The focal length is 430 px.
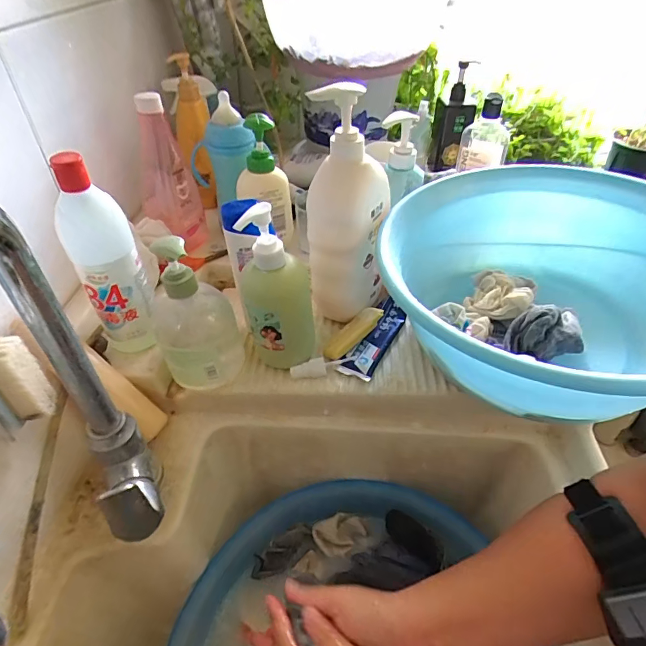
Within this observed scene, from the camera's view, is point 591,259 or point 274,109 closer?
point 591,259

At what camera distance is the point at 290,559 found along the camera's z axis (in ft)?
1.631

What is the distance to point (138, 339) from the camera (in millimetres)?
477

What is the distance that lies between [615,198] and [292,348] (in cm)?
42.0

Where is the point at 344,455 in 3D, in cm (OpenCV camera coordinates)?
(2.5, 15.8, 51.3)

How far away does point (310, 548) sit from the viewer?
506 millimetres

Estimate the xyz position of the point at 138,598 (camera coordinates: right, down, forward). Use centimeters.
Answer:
(-19.0, 28.4, 44.3)

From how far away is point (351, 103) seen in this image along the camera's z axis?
1.360 feet

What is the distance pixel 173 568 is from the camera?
17.12 inches

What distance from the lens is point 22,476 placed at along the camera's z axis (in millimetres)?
378

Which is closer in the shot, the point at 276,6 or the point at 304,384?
the point at 304,384

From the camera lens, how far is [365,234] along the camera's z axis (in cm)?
47.4

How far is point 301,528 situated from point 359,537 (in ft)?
0.239

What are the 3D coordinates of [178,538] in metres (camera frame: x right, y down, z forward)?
(-0.140, 0.208, 0.415)

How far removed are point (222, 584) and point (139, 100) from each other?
569 millimetres

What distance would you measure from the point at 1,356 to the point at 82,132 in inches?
20.12

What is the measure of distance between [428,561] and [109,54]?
80.3cm

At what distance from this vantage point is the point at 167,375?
47.8 cm

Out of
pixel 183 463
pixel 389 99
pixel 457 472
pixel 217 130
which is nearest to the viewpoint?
pixel 183 463

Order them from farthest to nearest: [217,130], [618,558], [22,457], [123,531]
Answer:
[217,130] > [22,457] > [123,531] > [618,558]

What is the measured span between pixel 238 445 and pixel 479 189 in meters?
0.434

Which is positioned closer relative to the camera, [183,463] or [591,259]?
[183,463]

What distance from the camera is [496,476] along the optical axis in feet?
1.682
